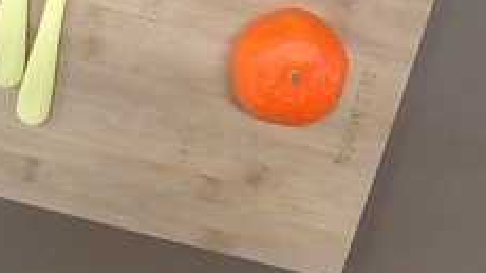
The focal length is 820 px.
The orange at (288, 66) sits 19.4 in from the camera.
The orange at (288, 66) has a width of 2.8 in.
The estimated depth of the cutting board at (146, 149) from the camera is 22.4 in.
